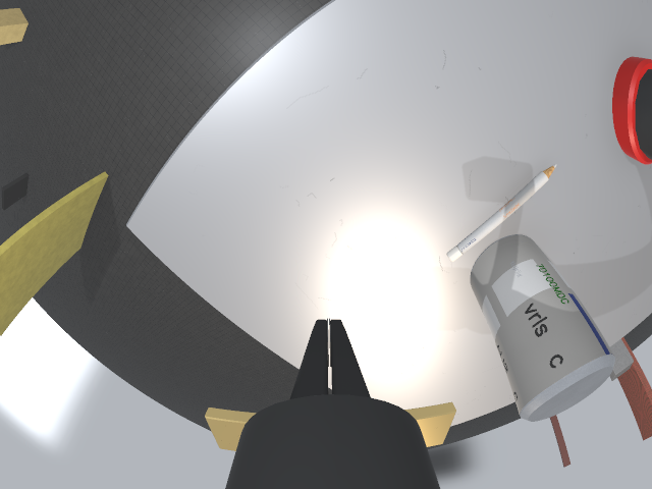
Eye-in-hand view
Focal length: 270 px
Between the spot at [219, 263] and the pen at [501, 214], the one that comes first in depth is the pen at [501, 214].
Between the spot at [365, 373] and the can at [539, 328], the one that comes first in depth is the can at [539, 328].
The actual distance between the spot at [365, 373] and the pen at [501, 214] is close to 22.5 cm.
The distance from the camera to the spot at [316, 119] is 14.5 cm.
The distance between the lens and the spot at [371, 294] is 21.6 cm.
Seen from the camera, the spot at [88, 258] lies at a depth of 151.0 cm.
